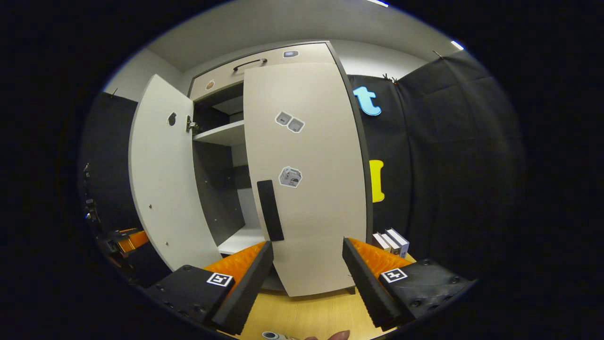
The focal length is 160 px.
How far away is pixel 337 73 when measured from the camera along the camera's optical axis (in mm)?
317

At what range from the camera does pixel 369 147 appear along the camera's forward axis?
926 millimetres

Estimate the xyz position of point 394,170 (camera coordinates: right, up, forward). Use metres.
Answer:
(0.640, 0.023, 0.927)

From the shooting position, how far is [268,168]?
13.39 inches

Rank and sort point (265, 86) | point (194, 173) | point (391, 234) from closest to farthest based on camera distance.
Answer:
1. point (265, 86)
2. point (194, 173)
3. point (391, 234)

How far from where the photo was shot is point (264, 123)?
0.33 meters

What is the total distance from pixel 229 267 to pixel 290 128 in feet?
1.04

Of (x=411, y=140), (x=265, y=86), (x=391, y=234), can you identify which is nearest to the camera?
(x=265, y=86)

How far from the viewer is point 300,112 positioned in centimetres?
32.9

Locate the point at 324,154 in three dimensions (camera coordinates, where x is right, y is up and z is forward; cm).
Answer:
(4.9, 4.9, 33.2)

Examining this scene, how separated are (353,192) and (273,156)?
0.21 m

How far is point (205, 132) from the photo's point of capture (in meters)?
0.38

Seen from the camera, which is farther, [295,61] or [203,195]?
[203,195]

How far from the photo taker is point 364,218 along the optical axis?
0.34m

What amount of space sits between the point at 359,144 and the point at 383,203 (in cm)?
82.2

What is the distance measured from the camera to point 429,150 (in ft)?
2.41

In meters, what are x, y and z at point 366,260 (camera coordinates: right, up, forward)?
(0.050, -0.076, 0.092)

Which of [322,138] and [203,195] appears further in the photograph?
[203,195]

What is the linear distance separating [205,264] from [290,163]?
43.1 cm

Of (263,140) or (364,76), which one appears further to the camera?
(364,76)

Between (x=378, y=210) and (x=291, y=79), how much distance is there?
102.8 centimetres

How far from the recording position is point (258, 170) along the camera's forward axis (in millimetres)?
342

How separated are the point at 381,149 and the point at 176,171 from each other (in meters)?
1.08
